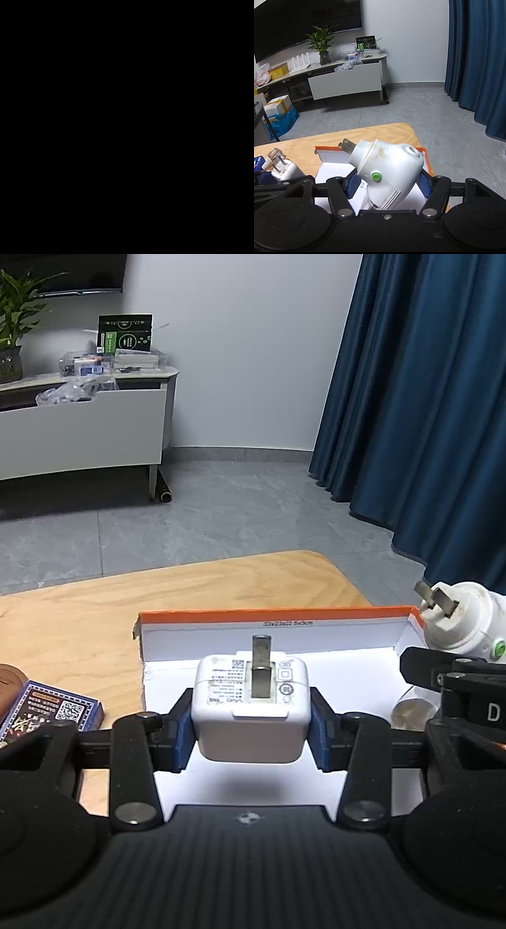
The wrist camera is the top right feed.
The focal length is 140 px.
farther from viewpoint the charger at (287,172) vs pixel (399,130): Pixel (399,130).
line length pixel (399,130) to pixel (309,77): 44.4 inches.
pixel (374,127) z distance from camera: 16.0 inches.
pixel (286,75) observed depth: 46.9 inches.
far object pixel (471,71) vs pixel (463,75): Pixel (463,75).
